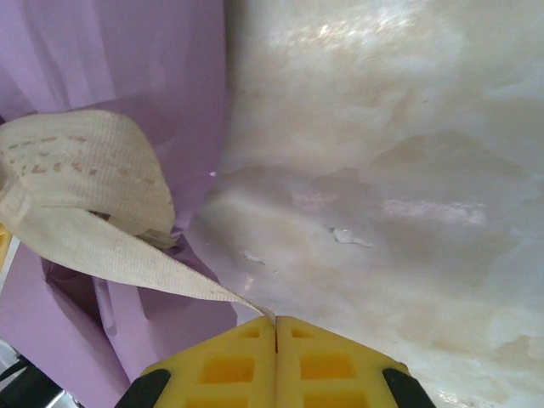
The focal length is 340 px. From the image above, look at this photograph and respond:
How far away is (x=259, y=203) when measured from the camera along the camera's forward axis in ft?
0.469

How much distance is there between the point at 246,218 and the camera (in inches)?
5.98

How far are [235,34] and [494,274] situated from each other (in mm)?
119

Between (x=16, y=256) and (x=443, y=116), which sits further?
(x=16, y=256)

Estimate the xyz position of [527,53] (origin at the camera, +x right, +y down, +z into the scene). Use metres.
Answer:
(0.062, -0.037, 0.080)

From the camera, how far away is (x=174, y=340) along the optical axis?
5.00 inches

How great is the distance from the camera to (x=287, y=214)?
14.0 cm

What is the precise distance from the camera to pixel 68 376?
0.126 metres

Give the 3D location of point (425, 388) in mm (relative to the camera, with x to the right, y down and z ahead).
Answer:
(74, 87, 160)

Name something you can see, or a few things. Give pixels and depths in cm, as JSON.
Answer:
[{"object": "paper", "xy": [127, 51], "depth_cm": 8.1}, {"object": "ribbon", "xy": [85, 170], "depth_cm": 8.1}, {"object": "table", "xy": [382, 170], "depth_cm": 11.1}]

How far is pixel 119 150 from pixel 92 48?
0.080ft

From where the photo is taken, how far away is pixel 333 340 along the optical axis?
0.075 meters

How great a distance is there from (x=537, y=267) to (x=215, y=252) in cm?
13.4

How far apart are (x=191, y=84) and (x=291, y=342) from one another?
0.075m

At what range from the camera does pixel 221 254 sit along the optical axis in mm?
174

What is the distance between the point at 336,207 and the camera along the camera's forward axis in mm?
127

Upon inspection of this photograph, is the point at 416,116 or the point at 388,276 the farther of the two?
the point at 388,276
